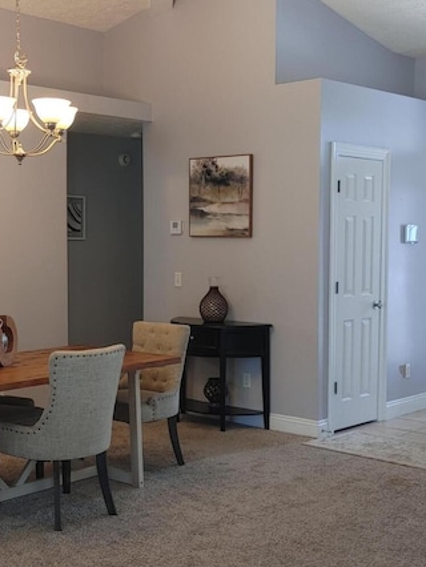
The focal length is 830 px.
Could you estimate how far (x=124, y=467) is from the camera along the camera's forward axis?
198 inches

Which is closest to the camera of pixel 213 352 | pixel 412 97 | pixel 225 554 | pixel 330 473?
pixel 225 554

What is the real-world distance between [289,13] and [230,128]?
2.96 ft

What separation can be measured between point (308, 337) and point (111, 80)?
283 cm

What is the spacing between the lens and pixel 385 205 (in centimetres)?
648

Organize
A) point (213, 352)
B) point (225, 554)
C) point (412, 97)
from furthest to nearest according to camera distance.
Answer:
point (412, 97) → point (213, 352) → point (225, 554)

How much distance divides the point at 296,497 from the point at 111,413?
1191 mm

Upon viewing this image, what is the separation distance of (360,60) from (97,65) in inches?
85.1

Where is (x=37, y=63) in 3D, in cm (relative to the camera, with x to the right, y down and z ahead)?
(-137, -172, 645)

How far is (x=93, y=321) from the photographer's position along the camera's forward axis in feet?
26.3

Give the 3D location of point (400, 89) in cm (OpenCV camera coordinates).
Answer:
(161, -167, 734)

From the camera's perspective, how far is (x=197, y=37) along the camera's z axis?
643 cm

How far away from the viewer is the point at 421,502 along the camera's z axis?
4.48 meters

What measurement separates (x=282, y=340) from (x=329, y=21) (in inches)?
97.9

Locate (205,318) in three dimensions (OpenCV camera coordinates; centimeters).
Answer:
(-6, 27, 621)

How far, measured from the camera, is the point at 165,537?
386 cm

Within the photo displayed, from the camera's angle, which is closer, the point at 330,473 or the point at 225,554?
the point at 225,554

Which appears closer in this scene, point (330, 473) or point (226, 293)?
point (330, 473)

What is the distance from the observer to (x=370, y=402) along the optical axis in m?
6.44

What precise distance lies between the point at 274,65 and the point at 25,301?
2476 mm

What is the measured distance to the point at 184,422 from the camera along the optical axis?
6442 mm

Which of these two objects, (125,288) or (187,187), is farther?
(125,288)

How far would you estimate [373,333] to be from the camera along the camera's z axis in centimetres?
641
